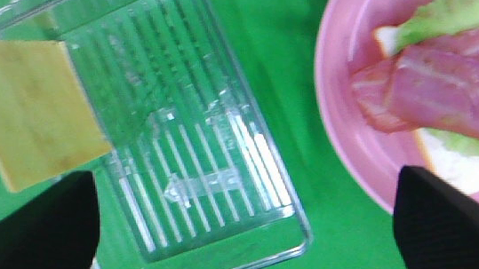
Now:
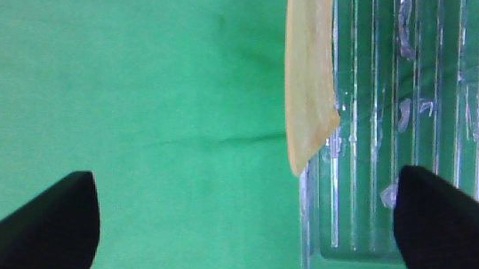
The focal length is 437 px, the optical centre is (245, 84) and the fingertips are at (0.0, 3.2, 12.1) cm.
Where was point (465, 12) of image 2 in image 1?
[160, 37]
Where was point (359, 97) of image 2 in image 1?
[121, 124]
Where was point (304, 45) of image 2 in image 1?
[14, 103]
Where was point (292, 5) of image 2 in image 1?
out of view
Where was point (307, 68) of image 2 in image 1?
[27, 117]
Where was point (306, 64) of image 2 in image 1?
[23, 114]
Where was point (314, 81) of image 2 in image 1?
[49, 124]
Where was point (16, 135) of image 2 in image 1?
out of view
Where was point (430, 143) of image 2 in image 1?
[182, 139]
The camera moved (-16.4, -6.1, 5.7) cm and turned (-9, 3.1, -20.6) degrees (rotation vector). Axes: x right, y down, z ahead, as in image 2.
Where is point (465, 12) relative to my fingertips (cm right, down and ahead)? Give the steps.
In image 1: (160, 37)
Lens distortion: small
With the camera's turn undone = (160, 37) rotated by (9, -3.1, 20.6) degrees = (168, -67)
Shift in x = 168 - 465 = -297 px
Pixels from centre = 168 - 245 = -77 px
Depth = (focal length · move right - pixels from centre · move ahead) / shift = (437 · (-16.4) - (-77) · 5.7) / (-297) = (-7166.8 - (-438.9)) / (-297) = -6727.9 / (-297) = 22.7 cm
Right of the camera = (x - centre x) · depth / focal length = (465 - 245) · 22.7 / 437 = 11.4 cm
Down from the camera = (y - centre y) · depth / focal length = (12 - 84) · 22.7 / 437 = -3.7 cm
From the fingertips = (right, down, depth) - fingertips = (11.4, -3.7, 22.7) - (0.0, 3.2, 12.1) = (11.4, -6.9, 10.6) cm
Would closing now pinch that exact spot? no
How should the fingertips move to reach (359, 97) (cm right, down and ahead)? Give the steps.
In image 1: (121, 124)
Lens distortion: small
With the camera's turn undone = (121, 124) rotated by (9, -3.1, 20.6) degrees = (101, 5)
Shift in x = 101 - 359 = -258 px
Pixels from centre = 101 - 245 = -144 px
Depth = (focal length · move right - pixels from centre · move ahead) / shift = (437 · (-16.4) - (-144) · 5.7) / (-258) = (-7166.8 - (-820.8)) / (-258) = -6346 / (-258) = 24.6 cm
Right of the camera = (x - centre x) · depth / focal length = (359 - 245) · 24.6 / 437 = 6.4 cm
Down from the camera = (y - centre y) · depth / focal length = (97 - 84) · 24.6 / 437 = 0.7 cm
From the fingertips = (right, down, depth) - fingertips = (6.4, 0.7, 24.6) - (0.0, 3.2, 12.1) = (6.4, -2.5, 12.5) cm
Would closing now pinch that exact spot? no
